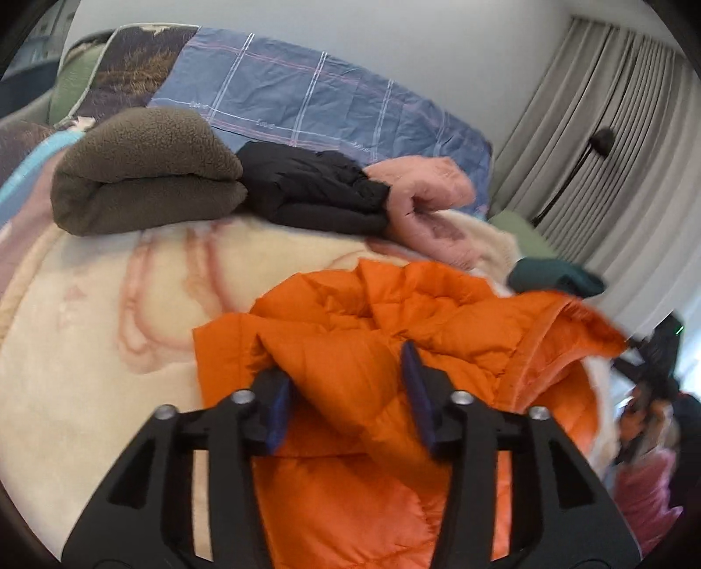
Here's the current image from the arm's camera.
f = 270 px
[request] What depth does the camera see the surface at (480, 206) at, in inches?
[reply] 47.5 in
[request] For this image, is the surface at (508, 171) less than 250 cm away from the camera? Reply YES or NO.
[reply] YES
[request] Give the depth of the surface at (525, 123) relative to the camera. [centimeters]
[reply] 124.7 cm
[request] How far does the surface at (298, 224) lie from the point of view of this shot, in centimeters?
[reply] 36.1 cm
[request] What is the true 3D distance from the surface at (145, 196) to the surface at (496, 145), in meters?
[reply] 1.828 m
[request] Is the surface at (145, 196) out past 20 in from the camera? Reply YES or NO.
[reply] NO
